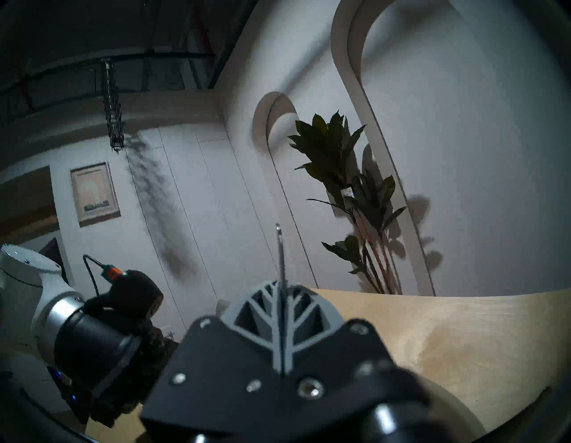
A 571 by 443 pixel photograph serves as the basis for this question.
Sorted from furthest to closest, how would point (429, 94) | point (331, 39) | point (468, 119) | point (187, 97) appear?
point (187, 97) → point (331, 39) → point (429, 94) → point (468, 119)

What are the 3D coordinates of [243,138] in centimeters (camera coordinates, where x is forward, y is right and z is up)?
(251.6, -45.8, 97.6)

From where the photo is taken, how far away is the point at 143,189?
7.030ft

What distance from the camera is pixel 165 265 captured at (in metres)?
2.131

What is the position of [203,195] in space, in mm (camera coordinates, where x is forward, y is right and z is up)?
(2465, -909, 304)

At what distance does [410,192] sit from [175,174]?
2.278 m

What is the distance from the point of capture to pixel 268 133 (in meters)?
2.446

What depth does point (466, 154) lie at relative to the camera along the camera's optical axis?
1.055 m

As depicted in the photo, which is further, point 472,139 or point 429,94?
point 429,94

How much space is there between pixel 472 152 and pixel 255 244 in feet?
7.403

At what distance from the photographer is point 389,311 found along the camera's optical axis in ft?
1.186

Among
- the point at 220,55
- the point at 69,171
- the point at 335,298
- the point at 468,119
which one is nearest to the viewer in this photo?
the point at 335,298

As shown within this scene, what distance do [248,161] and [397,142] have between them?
5.571 ft

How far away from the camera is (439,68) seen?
1011 millimetres

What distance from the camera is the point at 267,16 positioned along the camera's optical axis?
1640 mm

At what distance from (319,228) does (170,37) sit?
4355 mm

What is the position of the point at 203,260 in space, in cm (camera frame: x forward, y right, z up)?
(233.8, -86.5, -42.1)

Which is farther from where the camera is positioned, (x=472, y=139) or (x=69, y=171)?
(x=69, y=171)

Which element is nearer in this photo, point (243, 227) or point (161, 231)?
point (161, 231)

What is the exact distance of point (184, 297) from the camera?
216.7 centimetres

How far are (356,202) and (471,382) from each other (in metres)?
1.257

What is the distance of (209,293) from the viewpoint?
2.308 meters

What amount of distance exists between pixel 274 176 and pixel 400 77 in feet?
5.165
